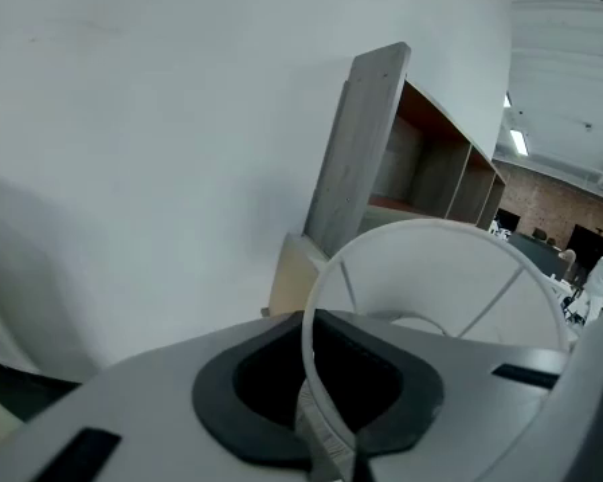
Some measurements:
the surface at (x=210, y=167) z distance from camera ... 305 millimeters.
the surface at (x=171, y=67) distance from lens ... 204 millimeters.
range the surface at (x=210, y=167) to the surface at (x=459, y=163) ... 566 millimeters.
the surface at (x=480, y=109) depth estimate ... 556 millimeters.
